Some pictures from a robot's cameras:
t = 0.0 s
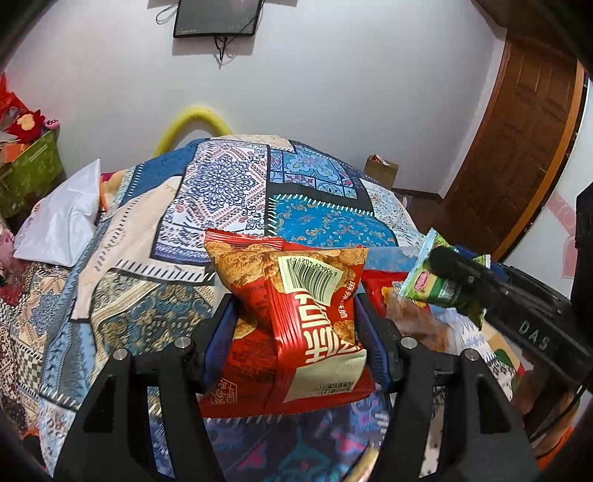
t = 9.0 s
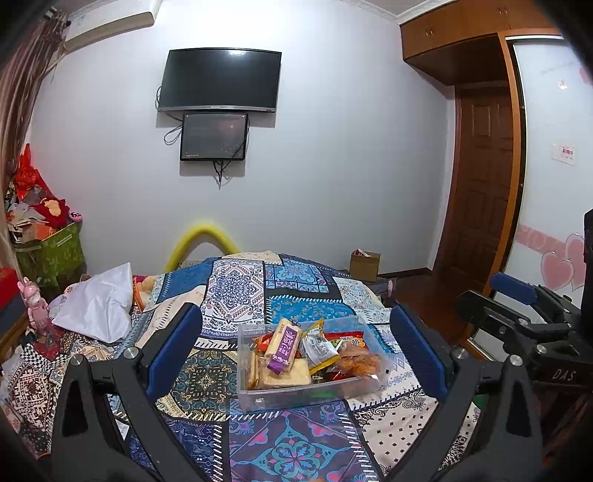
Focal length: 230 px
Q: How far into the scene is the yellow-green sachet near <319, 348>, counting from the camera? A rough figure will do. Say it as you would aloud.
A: Thirty-three centimetres.
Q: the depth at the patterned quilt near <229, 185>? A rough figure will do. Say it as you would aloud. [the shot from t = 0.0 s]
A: Thirty-nine centimetres.
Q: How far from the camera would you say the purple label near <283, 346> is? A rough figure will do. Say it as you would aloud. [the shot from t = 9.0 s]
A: Thirty-three centimetres.
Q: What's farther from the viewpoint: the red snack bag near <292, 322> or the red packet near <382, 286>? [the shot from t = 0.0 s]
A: The red packet.
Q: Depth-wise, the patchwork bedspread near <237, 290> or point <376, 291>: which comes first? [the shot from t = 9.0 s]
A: The patchwork bedspread near <237, 290>.
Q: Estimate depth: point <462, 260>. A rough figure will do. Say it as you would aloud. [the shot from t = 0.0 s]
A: Twelve centimetres.
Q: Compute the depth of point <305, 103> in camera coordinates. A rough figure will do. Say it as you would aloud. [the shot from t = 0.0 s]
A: One hundred eleven centimetres.
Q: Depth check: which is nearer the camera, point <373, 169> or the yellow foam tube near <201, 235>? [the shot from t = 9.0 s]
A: The yellow foam tube near <201, 235>.
